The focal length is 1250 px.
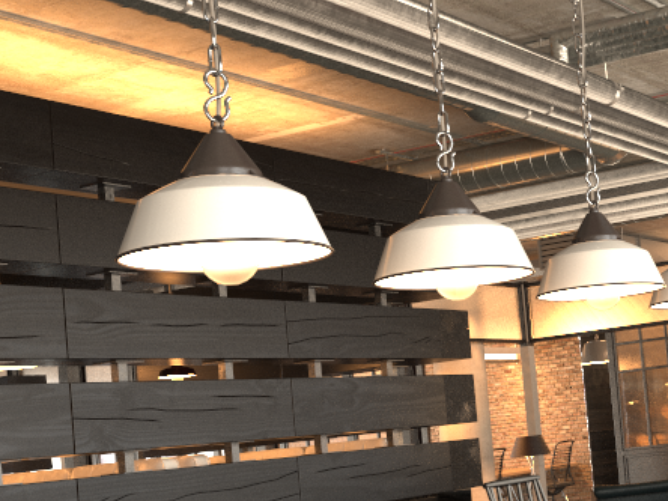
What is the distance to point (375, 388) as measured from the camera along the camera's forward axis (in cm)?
701

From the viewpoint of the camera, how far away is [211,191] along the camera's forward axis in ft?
7.59

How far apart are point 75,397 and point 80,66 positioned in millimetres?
1732

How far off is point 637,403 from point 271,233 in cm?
1139

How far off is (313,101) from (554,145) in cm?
142

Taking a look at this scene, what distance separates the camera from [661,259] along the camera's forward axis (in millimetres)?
12709

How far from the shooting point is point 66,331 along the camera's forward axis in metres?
5.69

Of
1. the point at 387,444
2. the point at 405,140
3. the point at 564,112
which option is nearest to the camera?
the point at 564,112

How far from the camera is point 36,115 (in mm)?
5775

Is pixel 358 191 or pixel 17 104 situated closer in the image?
pixel 17 104

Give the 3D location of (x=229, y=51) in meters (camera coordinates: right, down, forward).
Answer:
(-0.44, -0.91, 6.40)

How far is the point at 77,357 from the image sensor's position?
18.7 ft

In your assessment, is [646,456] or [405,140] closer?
[405,140]

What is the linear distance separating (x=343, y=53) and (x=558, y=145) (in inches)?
82.3

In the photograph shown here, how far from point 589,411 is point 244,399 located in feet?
39.9

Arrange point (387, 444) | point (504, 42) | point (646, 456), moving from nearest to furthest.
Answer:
point (504, 42) < point (387, 444) < point (646, 456)

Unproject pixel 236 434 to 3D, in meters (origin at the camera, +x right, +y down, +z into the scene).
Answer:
(-0.42, 0.86, 6.25)

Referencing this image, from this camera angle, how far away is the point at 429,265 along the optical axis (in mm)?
2780

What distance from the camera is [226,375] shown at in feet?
21.1

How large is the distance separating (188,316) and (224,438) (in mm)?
579

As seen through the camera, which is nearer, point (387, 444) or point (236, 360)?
point (236, 360)

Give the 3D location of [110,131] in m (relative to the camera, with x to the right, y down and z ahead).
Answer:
(-0.89, -0.49, 6.03)

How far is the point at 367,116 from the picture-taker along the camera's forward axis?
300 inches
